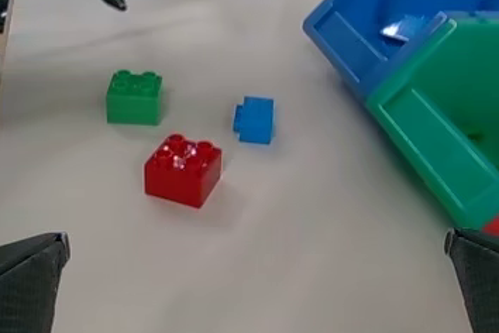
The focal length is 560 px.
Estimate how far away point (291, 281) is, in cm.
24.4
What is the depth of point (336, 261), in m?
0.26
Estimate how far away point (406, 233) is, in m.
0.27
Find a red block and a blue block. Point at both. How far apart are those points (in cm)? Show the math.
Red block: at (183, 168), depth ≈ 27.2 cm
Blue block: at (253, 119), depth ≈ 32.8 cm
Offset across the image ≈ 4.8 cm
Depth offset = 32.8 - 27.2 = 5.6 cm
Straight-line distance = √(offset across the image² + depth offset²) = √(4.8² + 5.6²) = 7.4 cm
